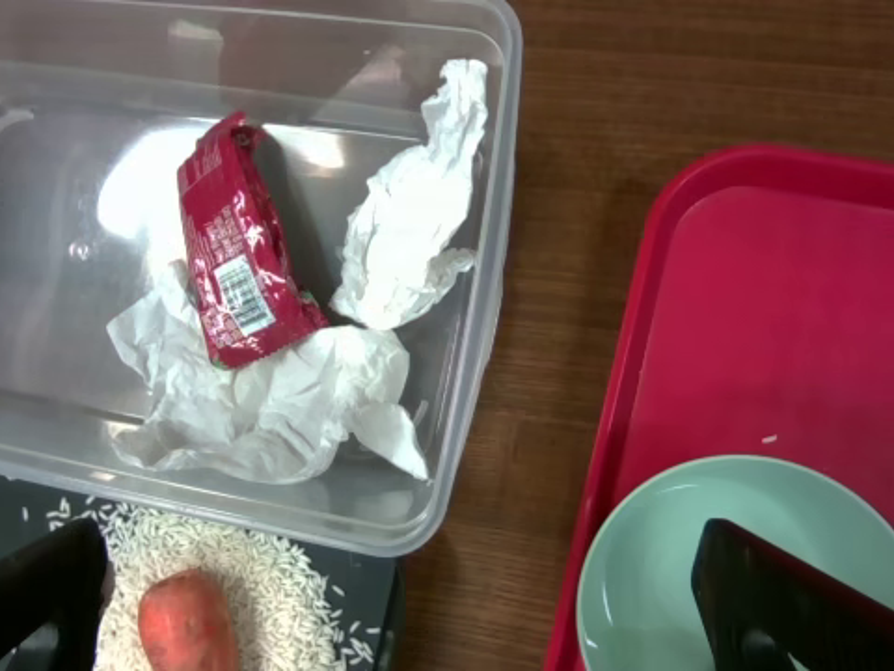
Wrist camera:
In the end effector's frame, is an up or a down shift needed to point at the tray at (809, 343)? Shift down.
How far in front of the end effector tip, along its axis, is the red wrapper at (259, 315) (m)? 0.17 metres ahead.
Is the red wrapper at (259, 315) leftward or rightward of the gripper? From what I can see, left.
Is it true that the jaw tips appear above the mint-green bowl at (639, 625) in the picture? Yes.
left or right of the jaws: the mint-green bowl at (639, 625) Easy: right.
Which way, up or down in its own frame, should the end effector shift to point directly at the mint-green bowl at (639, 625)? Move down.
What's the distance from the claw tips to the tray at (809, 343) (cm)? 25 centimetres, roughly.
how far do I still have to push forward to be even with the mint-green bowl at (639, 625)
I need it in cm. Estimated 11 centimetres.
